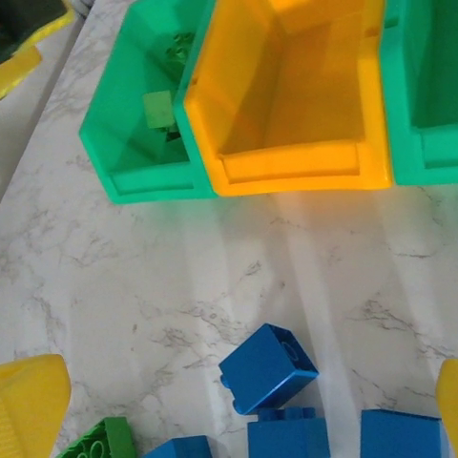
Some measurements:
Input: How should the gripper move sideways to get away from the blue brick at (292,433): to the left or to the right?
Output: left
Input: Does the yellow bin at (283,99) show up to the right of the hand in the frame? Return a boolean.
Output: true
Input: Express, in the camera's frame, the shift needed to bring the blue lego at (268,369) to the location of the blue brick at (292,433): left/right, up/down, forward/back. Report lengths in cm.
Output: right 1.1 centimeters / down 2.4 centimeters / back 1.9 centimeters
Input: Would a robot that picked up the blue brick at (292,433) and carried it to the yellow bin at (283,99) need to move it farther from the camera or closer to the camera?
Output: farther
Input: Should the gripper go up or down in the frame to retreat from the yellow bin at (283,99)?
Output: down
